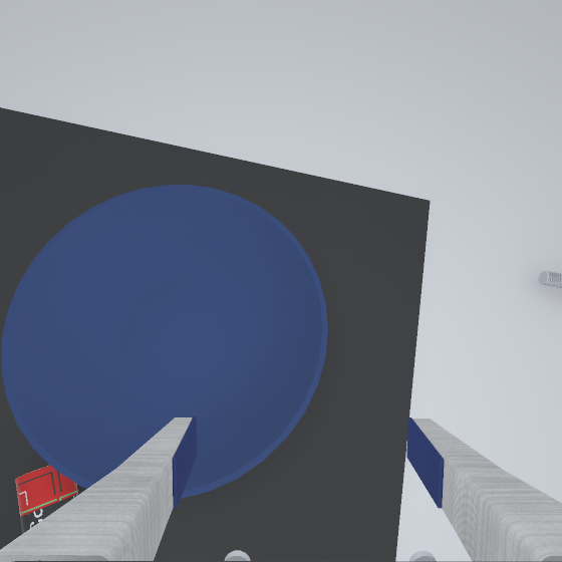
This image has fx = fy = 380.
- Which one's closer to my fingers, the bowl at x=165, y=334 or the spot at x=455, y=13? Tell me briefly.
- Should be the bowl at x=165, y=334.
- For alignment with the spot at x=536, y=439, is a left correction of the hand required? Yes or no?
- no
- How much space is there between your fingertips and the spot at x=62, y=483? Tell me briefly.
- roughly 0.136 metres
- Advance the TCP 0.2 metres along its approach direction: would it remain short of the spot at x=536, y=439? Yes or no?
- no
